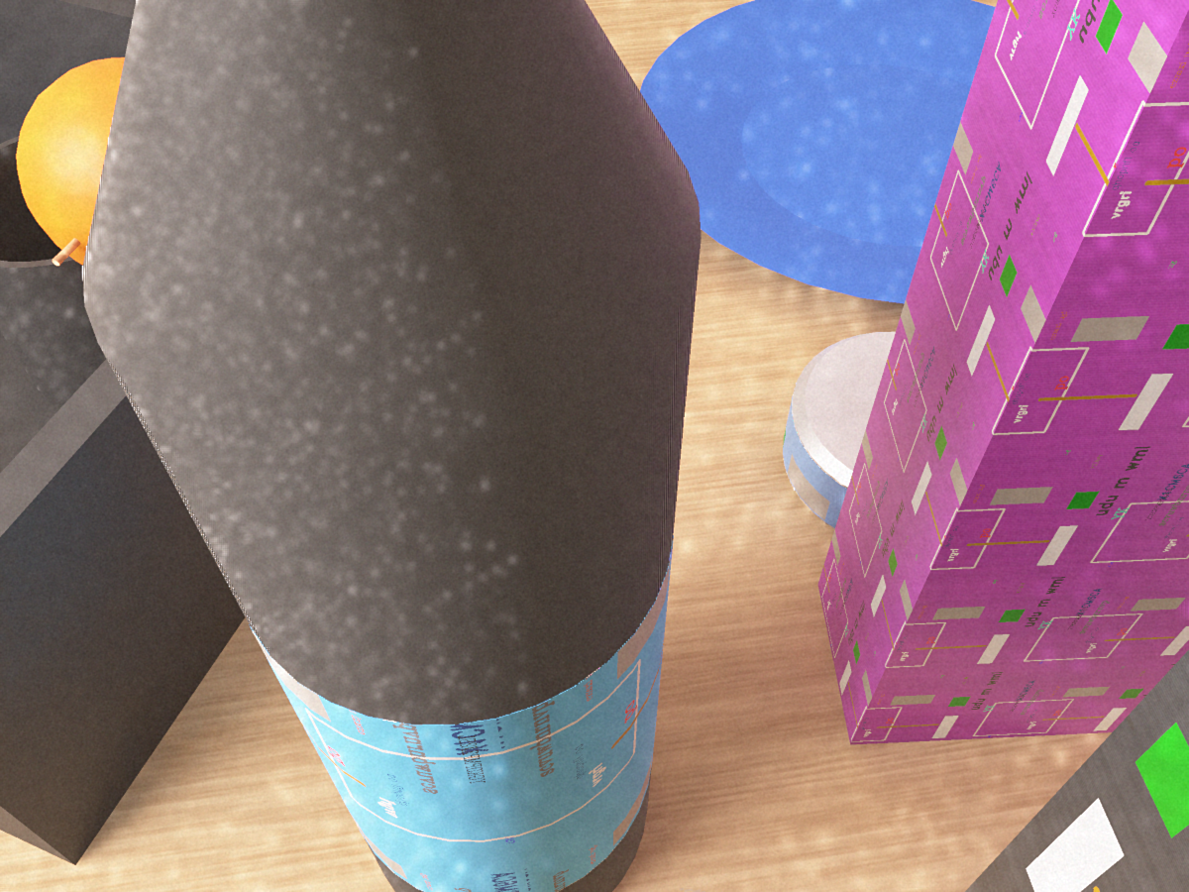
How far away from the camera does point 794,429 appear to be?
392mm

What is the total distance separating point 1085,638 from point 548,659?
184 mm

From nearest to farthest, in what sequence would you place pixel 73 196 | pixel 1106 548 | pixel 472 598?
pixel 472 598
pixel 1106 548
pixel 73 196

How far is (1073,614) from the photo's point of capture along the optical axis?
283mm

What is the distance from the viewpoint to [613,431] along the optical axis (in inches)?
5.67

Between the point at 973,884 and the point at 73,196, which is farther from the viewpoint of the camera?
the point at 73,196

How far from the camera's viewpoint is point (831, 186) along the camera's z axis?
0.516 metres

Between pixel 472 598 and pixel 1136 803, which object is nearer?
pixel 472 598

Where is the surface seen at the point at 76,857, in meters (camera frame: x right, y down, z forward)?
(-0.157, 0.125, 0.324)

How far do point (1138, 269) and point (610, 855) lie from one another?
7.80 inches

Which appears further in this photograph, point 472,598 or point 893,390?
point 893,390

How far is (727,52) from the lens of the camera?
1.878 ft

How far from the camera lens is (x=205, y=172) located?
0.117 meters

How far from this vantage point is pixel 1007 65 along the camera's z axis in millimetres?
206

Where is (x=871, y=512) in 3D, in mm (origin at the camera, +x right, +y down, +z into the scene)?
(81, 20, 311)

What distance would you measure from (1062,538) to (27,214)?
0.406 m

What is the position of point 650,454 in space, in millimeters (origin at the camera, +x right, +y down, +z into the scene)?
(8, 1, 160)

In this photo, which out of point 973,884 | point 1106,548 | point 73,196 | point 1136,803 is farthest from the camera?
point 73,196

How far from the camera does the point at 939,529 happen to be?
0.832 feet

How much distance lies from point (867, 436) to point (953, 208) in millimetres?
91

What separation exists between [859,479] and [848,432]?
6.3cm

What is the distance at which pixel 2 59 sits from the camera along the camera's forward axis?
0.446 meters

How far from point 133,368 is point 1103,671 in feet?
0.927
